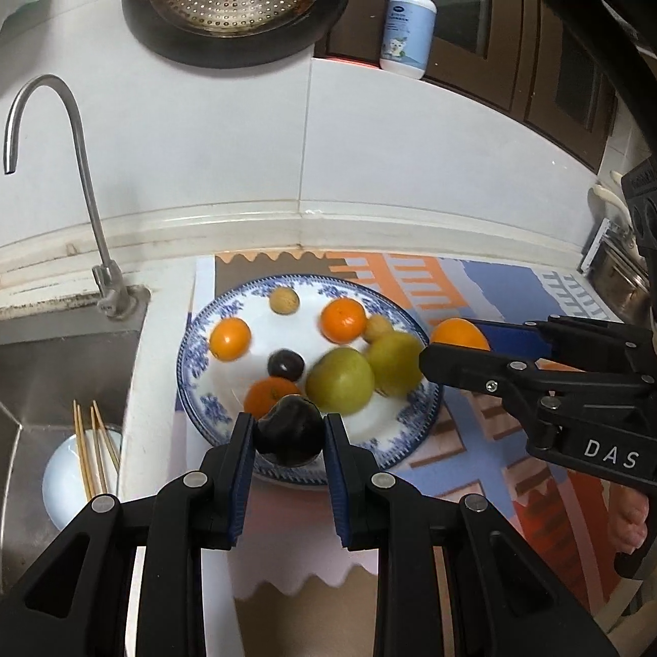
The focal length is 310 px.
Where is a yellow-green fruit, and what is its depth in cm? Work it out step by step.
Pixel: (391, 357)
Opposite edges: (392, 396), (395, 331)
Size in the image = sqrt((395 - 392)^2 + (396 - 331)^2) = 65 px
True size ≈ 4.7 cm
Depth = focal length * true size / size in the image = 310 * 4.7 / 65 = 22.4 cm
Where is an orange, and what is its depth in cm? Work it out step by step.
Pixel: (343, 320)
Opposite edges: (320, 320), (367, 320)
Size in the image = 367 - 320 = 47 px
True size ≈ 4.0 cm
Depth = focal length * true size / size in the image = 310 * 4.0 / 47 = 26.4 cm
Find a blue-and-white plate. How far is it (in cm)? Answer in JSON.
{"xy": [391, 427], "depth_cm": 20.9}
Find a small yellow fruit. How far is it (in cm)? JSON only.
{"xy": [285, 302], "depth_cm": 28.1}
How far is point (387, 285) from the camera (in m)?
0.345
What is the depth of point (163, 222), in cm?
33.7
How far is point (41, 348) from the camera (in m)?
0.284
